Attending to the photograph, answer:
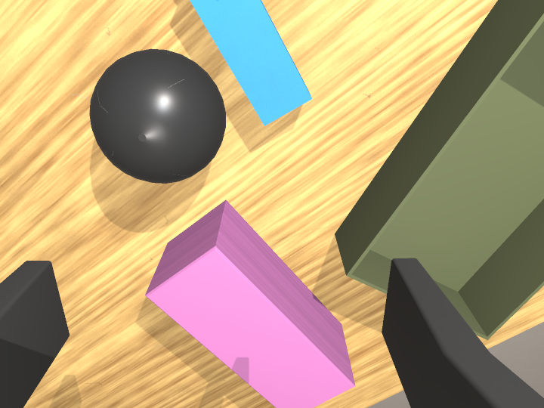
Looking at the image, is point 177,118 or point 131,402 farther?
point 131,402

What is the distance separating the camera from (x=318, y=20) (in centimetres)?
21.8

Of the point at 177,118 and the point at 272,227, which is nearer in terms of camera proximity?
the point at 177,118

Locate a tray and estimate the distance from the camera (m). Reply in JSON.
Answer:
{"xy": [472, 183], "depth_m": 0.257}

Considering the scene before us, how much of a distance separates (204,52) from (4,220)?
0.582ft

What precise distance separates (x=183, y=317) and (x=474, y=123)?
0.206 m

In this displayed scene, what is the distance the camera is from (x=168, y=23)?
0.218m

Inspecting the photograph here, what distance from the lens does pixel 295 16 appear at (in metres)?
0.217

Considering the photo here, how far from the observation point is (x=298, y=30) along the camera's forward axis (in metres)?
0.220

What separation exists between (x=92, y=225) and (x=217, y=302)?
0.358ft

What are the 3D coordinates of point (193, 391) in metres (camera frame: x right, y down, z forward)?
(-0.067, 0.160, 0.346)

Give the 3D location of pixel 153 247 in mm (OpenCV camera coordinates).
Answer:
(-83, 30, 282)

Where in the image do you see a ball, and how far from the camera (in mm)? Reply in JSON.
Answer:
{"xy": [157, 115], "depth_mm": 176}

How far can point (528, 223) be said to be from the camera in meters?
0.265

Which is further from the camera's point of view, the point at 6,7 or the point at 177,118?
the point at 6,7

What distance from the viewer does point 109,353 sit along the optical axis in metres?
0.327

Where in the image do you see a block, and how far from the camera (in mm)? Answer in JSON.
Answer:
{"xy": [255, 55], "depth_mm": 204}

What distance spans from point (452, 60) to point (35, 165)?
25.8cm

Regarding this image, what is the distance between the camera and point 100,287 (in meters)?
0.297

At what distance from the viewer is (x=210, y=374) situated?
337 mm
